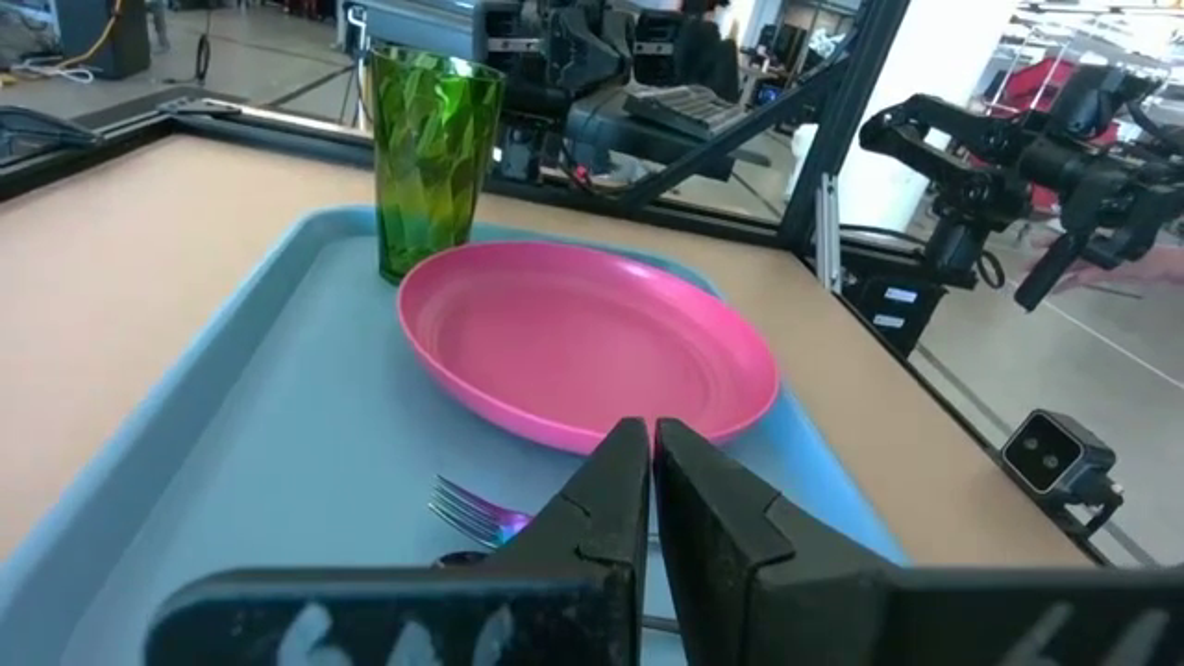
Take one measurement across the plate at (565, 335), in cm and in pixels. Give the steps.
Actual span ≈ 23.3 cm
Edges: (398, 299), (773, 401)
Span in pixels = √((773 - 398)² + (401 - 299)²) = 389 px
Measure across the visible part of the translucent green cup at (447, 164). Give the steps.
Actual span ≈ 7.8 cm
Edges: (376, 164), (489, 164)
Span in pixels = 489 - 376 = 113 px
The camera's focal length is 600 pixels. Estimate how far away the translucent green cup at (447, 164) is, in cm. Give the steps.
Distance from the camera = focal length · actual span / span in pixels = 600 · 7.8 / 113 = 41.4 cm
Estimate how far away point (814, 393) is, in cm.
45.8
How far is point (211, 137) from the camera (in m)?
0.616
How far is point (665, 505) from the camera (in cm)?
9.1
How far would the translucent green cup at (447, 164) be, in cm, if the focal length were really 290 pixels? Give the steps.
Distance from the camera = focal length · actual span / span in pixels = 290 · 7.8 / 113 = 20.0 cm
